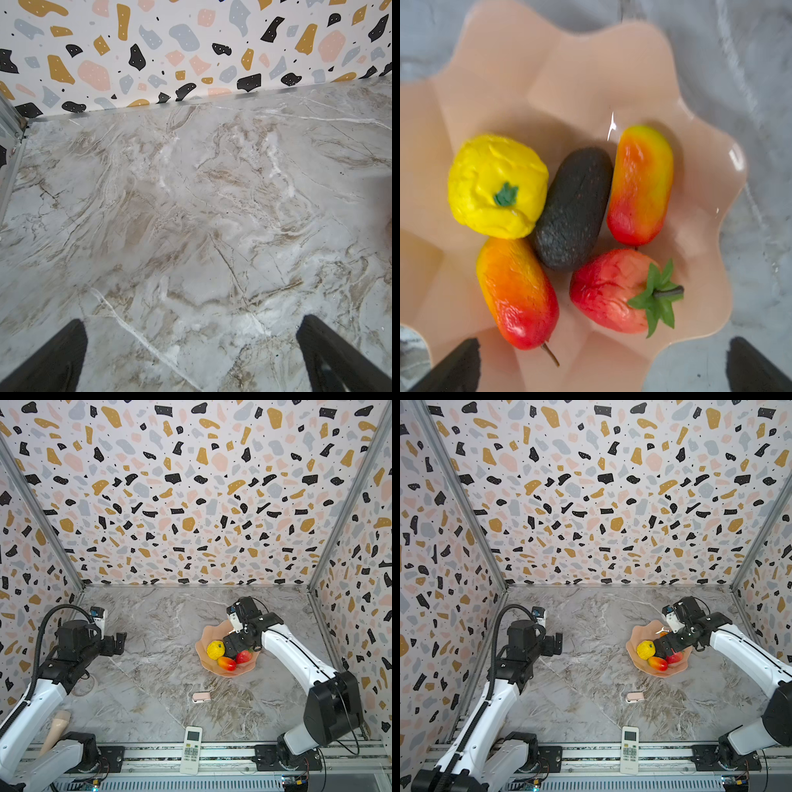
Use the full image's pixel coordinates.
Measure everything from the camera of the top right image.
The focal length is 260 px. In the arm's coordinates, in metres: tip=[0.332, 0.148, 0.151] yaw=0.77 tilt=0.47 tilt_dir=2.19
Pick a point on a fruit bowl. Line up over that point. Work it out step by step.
Fruit bowl: pixel (401, 155)
Where the gripper would land: (593, 282)
Offset right in the picture ~ -0.124 m
Offset up in the picture ~ 0.080 m
Picture right, in the arm's axes = (cos(yaw), sin(yaw)) = (cos(0.77), sin(0.77)) = (0.718, 0.696)
Picture up, in the arm's axes = (-sin(yaw), cos(yaw)) = (-0.696, 0.718)
Move = offset right * picture right + offset up * picture up = -0.124 * (0.718, 0.696) + 0.080 * (-0.696, 0.718) = (-0.145, -0.029) m
Goal = tip + move = (0.332, 0.148) + (-0.145, -0.029) = (0.187, 0.119) m
Length of the move = sqrt((-0.145)**2 + (-0.029)**2) = 0.148 m
Lined up before moving (within 0.02 m)? 0.148 >= 0.02, so no
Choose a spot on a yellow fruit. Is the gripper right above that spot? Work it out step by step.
Yellow fruit: pixel (497, 187)
Where the gripper would land: (593, 282)
Offset right in the picture ~ -0.056 m
Offset up in the picture ~ 0.060 m
Picture right, in the arm's axes = (cos(yaw), sin(yaw)) = (cos(0.77), sin(0.77)) = (0.718, 0.696)
Picture up, in the arm's axes = (-sin(yaw), cos(yaw)) = (-0.696, 0.718)
Move = offset right * picture right + offset up * picture up = -0.056 * (0.718, 0.696) + 0.060 * (-0.696, 0.718) = (-0.082, 0.004) m
Goal = tip + move = (0.332, 0.148) + (-0.082, 0.004) = (0.250, 0.152) m
Length of the move = sqrt((-0.082)**2 + 0.004**2) = 0.082 m
Lined up (within 0.02 m)? 0.082 >= 0.02, so no
